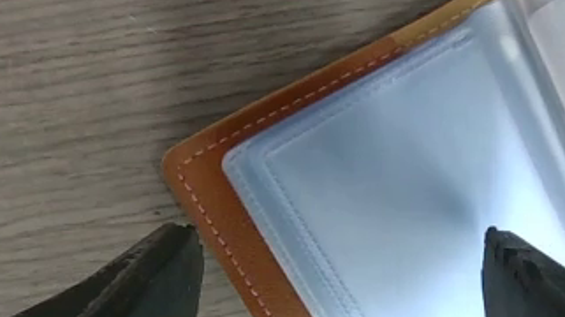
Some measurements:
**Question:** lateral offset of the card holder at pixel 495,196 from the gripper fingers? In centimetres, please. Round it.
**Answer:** Right 4 cm

